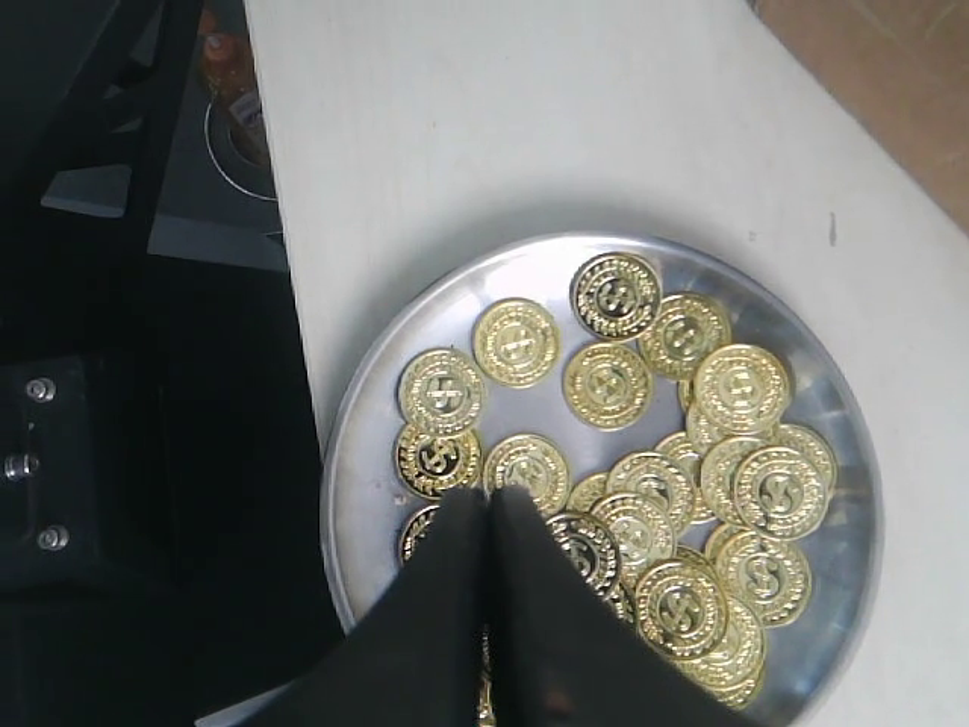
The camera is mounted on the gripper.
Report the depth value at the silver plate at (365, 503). ~281 mm
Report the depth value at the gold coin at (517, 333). ~295 mm
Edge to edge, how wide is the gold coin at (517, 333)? ~34 mm
